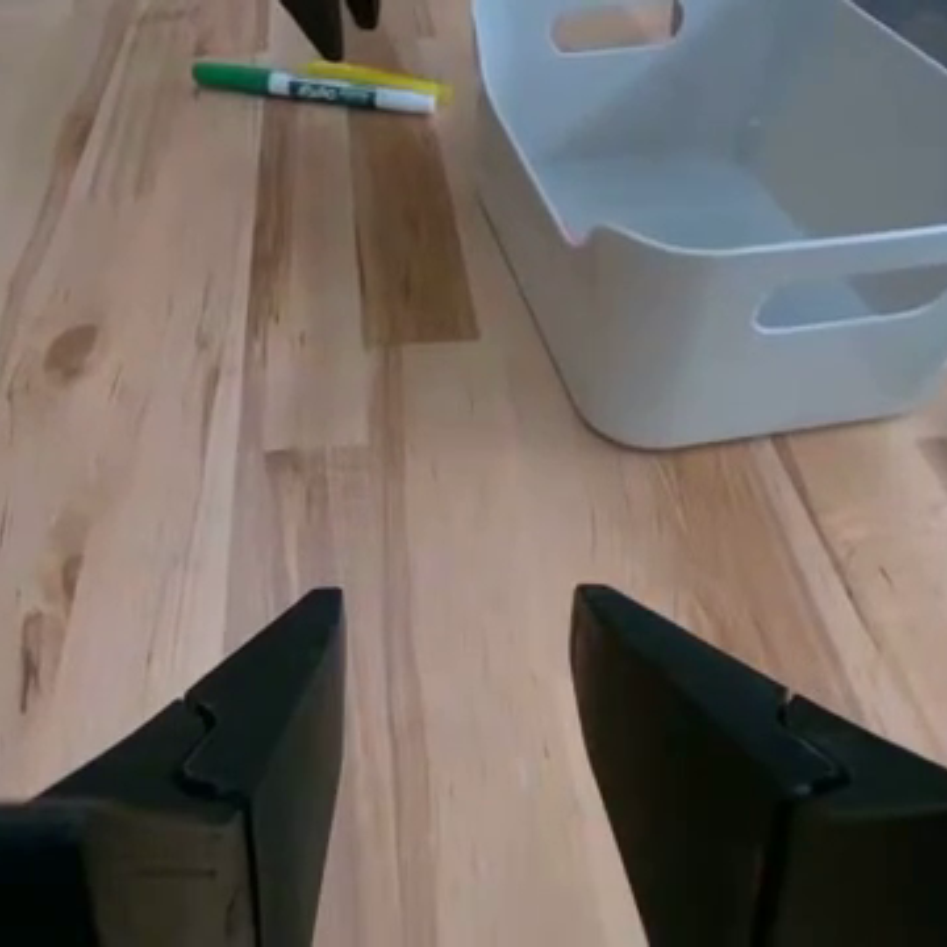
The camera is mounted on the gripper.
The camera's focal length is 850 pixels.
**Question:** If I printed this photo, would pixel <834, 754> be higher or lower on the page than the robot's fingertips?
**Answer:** lower

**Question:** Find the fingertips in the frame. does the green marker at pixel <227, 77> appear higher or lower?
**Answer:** higher

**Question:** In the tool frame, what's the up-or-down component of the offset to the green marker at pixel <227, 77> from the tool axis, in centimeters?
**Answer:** 9.7 centimetres up

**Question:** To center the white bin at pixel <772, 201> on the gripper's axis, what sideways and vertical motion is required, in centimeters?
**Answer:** 15.5 centimetres to the right and 3.8 centimetres up

